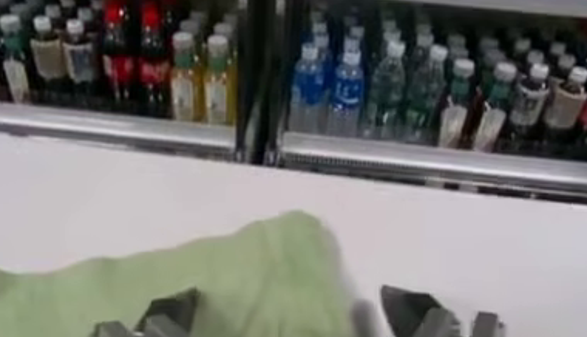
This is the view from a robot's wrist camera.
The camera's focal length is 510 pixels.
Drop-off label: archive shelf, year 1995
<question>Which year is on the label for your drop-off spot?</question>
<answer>1995</answer>
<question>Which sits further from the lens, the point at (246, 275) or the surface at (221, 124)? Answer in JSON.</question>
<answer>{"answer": "surface at (221, 124)"}</answer>
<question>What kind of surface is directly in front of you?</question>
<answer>It is a plain, smooth white surface.</answer>
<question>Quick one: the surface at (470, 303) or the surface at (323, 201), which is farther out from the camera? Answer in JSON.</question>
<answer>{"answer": "surface at (323, 201)"}</answer>
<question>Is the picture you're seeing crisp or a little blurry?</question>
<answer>A little blurry</answer>
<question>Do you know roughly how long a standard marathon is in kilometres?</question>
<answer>About 42 kilometres</answer>
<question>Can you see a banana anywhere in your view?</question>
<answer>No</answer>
